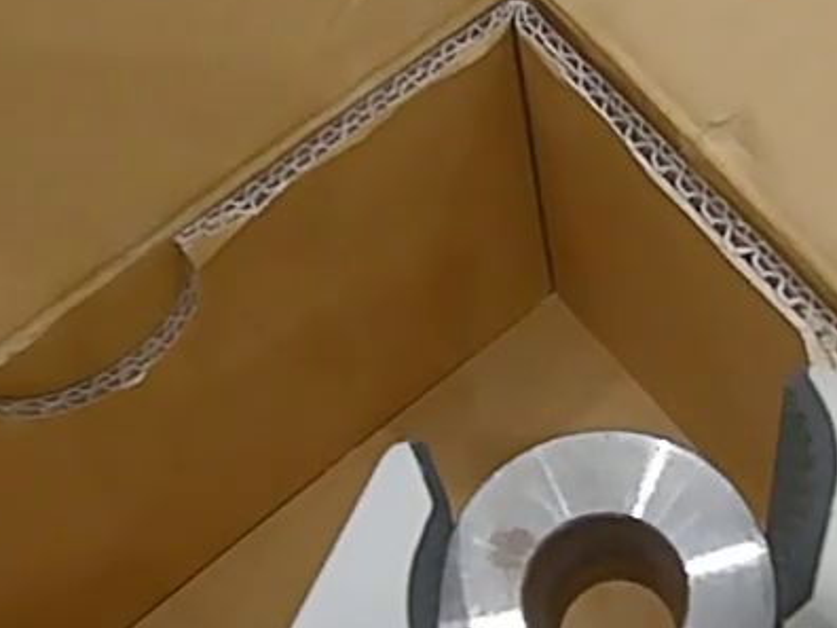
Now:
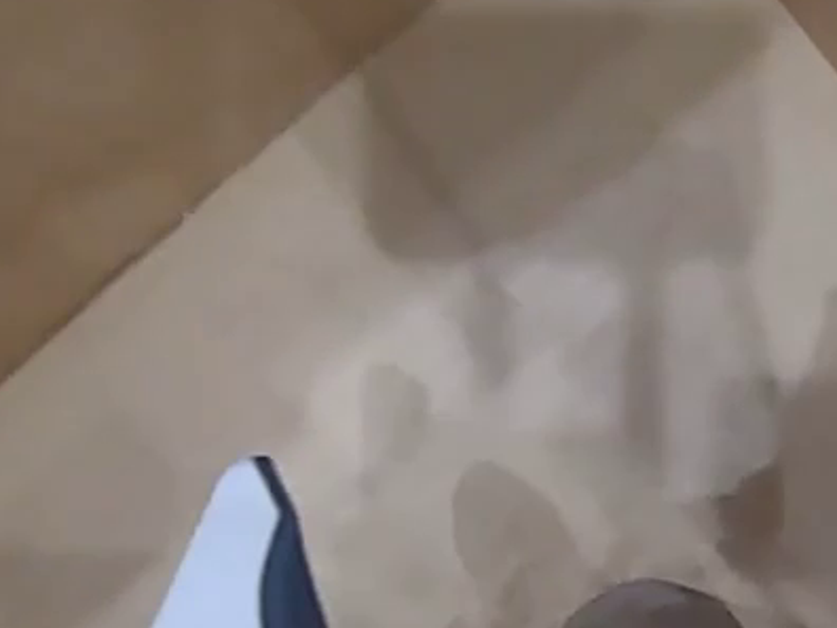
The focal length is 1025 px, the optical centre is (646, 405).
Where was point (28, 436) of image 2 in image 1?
[233, 576]
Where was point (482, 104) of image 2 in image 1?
[482, 401]
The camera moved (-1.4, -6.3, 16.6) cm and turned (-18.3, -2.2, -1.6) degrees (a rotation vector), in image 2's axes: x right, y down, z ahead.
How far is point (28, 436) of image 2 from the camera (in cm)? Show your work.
In image 1: (233, 576)
Lens distortion: small
Corrected for the turn = (233, 576) rotated by (18.3, 2.2, 1.6) degrees = (278, 235)
Parallax in x = 278 - 28 = 250 px
Pixels from centre = 278 - 646 = -368 px
Depth = (focal length * move right - pixels from centre * move ahead) / parallax = (1025 * (-1.4) - (-368) * 16.6) / 250 = (-1435 - (-6108.8)) / 250 = 4673.8 / 250 = 18.7 cm
